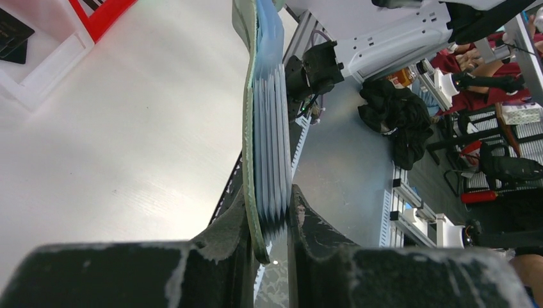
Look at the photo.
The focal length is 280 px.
What's the distance to point <476, 212> from the camera position? Tell me briefly.
Approximately 3.946 metres.
Which is closer to the camera if you compare point <402, 157> and point <431, 65>? Tell me briefly.
Point <402, 157>, it seems.
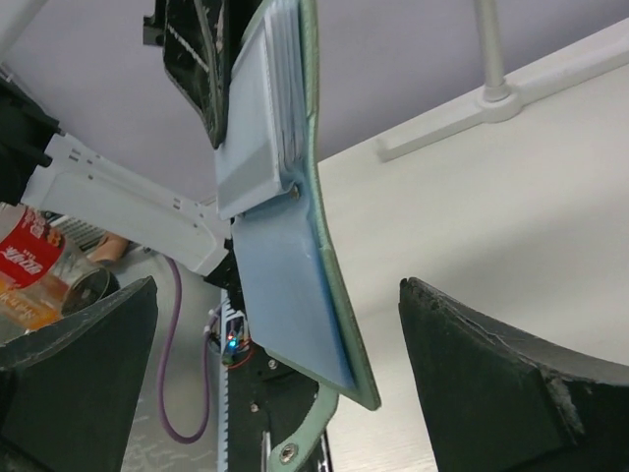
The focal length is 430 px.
What's the distance to point <469, 368> from the camera position? Tell me briefly.
Approximately 0.097 metres.
Which is closer to the camera if you compare point <172, 119> and point <382, 393>? Tell me briefly.
Point <382, 393>, it seems.
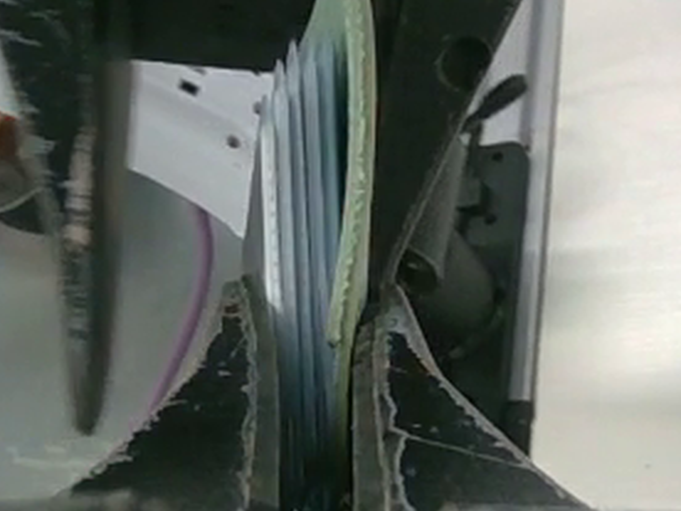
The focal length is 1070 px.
What's the distance to point <240, 482> from the camera position? Tell me briefly.
Approximately 0.082 metres.
Which is closer to the camera if you compare point <452, 403> and point <169, 312>? Tell me briefly.
Point <452, 403>, it seems.
